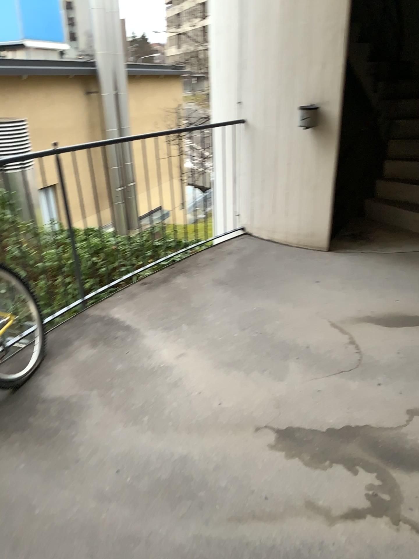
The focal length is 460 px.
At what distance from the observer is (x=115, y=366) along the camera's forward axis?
95.4 inches

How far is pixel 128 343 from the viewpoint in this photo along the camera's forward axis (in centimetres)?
264

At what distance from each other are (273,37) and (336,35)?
496mm

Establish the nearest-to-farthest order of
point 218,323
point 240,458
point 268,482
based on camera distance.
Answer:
point 268,482 < point 240,458 < point 218,323

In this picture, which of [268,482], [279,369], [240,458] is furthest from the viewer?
[279,369]

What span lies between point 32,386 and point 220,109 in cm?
303

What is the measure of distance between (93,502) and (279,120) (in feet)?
10.2

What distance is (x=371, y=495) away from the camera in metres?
1.65

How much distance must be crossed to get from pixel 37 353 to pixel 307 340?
1495 millimetres

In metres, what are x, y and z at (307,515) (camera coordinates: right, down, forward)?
(0.34, 0.82, 1.58)

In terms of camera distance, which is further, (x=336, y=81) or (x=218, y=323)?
(x=336, y=81)

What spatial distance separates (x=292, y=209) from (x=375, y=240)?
0.90 meters

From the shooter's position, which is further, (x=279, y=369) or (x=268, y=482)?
(x=279, y=369)

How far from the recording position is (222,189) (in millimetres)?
4402

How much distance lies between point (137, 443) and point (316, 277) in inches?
79.2

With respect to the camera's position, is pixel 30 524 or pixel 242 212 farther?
pixel 242 212

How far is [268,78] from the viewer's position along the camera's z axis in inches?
145

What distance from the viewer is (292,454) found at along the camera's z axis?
6.02ft

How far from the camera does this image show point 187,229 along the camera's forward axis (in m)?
3.94

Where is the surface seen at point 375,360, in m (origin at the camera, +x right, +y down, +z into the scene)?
(0.88, 0.46, 2.43)

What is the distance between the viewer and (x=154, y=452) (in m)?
1.86

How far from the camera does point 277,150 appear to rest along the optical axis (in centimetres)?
385

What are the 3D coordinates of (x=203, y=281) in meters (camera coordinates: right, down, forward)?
(-0.04, 0.06, 3.42)
